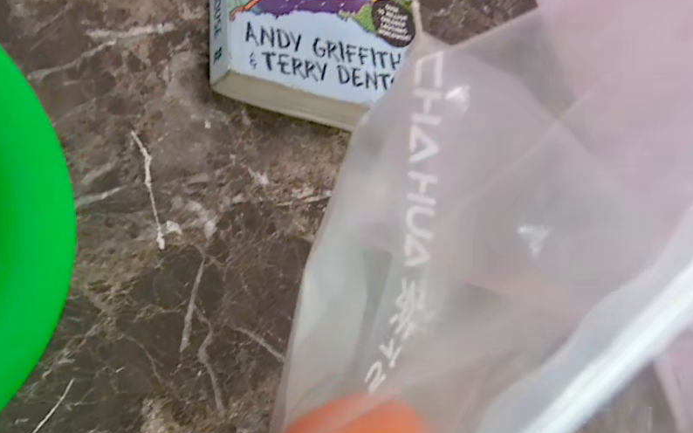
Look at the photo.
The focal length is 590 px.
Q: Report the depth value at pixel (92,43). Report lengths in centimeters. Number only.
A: 28.8
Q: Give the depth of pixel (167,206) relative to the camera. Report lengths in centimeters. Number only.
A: 28.5
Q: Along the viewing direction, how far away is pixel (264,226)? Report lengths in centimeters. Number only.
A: 31.5
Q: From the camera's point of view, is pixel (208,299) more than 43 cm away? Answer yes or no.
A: no
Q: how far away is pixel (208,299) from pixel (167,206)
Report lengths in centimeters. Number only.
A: 4.7
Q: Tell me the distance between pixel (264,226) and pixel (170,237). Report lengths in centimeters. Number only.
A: 5.3
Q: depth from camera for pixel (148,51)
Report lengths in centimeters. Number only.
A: 30.5
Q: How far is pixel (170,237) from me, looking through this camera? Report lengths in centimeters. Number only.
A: 28.1
